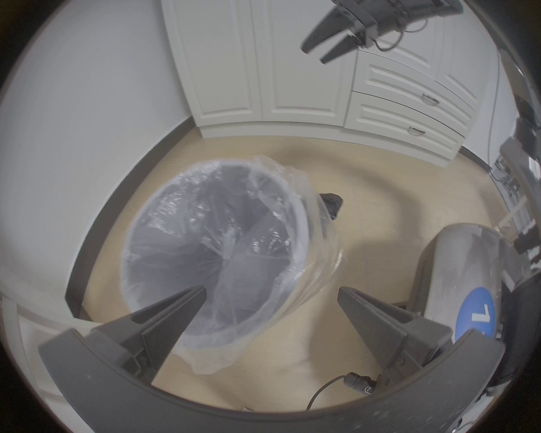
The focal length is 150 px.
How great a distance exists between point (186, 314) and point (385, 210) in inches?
22.53

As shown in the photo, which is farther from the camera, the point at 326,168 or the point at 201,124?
the point at 201,124

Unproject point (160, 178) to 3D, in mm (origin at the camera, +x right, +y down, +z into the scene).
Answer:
(-545, -191, 606)

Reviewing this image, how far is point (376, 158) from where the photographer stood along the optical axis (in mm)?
587

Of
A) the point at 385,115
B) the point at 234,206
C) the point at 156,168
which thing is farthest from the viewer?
the point at 156,168

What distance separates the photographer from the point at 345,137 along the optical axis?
0.646 metres

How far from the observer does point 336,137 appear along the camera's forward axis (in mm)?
662

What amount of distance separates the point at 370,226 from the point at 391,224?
0.086 m

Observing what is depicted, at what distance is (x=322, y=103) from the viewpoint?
528 millimetres

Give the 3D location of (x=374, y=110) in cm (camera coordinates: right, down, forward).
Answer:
(47.4, -48.3, 48.2)

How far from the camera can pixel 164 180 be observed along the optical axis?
589 millimetres

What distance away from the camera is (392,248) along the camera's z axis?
34.6cm

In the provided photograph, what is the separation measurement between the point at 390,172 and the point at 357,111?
1.044 ft

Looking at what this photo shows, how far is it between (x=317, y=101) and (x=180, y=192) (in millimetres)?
672

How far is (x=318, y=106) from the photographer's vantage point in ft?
1.791

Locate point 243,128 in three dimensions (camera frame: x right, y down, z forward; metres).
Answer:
(-0.144, -0.481, 0.714)

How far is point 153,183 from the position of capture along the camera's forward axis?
23.31 inches

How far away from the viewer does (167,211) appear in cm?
18.9

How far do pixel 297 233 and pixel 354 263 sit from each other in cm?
29.9

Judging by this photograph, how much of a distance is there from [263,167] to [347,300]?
172 mm

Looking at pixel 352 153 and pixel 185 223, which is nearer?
pixel 185 223

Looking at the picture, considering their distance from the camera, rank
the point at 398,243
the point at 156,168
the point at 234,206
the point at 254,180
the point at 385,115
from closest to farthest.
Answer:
1. the point at 254,180
2. the point at 234,206
3. the point at 398,243
4. the point at 385,115
5. the point at 156,168

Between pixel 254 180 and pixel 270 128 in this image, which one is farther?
pixel 270 128
